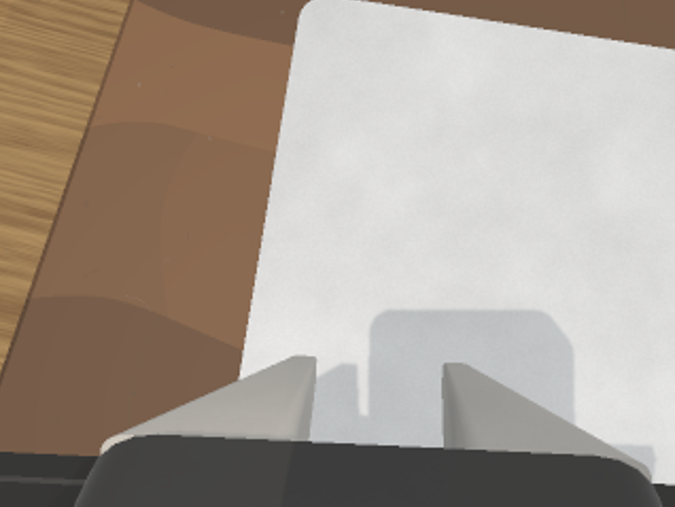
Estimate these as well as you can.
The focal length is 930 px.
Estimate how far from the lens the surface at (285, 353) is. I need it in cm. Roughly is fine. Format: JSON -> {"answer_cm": 29}
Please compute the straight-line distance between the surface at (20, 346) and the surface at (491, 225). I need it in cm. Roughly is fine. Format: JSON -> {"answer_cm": 15}
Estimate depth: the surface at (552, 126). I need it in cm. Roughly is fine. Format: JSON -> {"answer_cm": 31}
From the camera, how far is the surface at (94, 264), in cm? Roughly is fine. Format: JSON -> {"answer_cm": 30}
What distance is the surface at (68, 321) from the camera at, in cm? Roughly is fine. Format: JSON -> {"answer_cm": 29}
